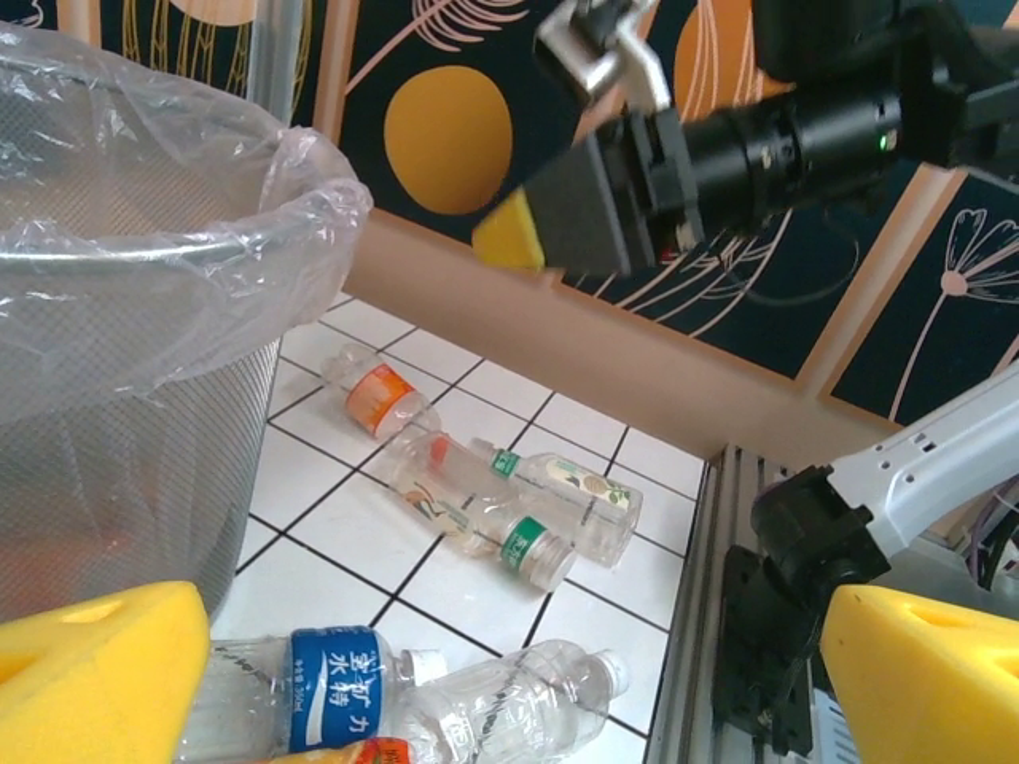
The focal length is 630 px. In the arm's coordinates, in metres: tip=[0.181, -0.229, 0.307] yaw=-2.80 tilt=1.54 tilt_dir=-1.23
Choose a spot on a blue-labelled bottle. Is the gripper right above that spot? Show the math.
Blue-labelled bottle: pixel (335, 669)
Spot straight below the gripper: below the picture
Offset right in the picture ≈ -0.032 m
Offset up in the picture ≈ 0.154 m
Picture right, in the arm's axes = (cos(yaw), sin(yaw)) = (cos(-2.80), sin(-2.80)) = (-0.942, -0.335)
Picture up, in the arm's axes = (-sin(yaw), cos(yaw)) = (0.335, -0.942)
Move = offset right · picture right + offset up · picture up = -0.032 · (-0.942, -0.335) + 0.154 · (0.335, -0.942) = (0.082, -0.134) m
Goal = tip + move = (0.181, -0.229) + (0.082, -0.134) = (0.263, -0.363) m
Distance to move = √(0.082² + (-0.134)²) = 0.157 m
Lined up (within 0.02 m)? 0.157 ≥ 0.02, so no
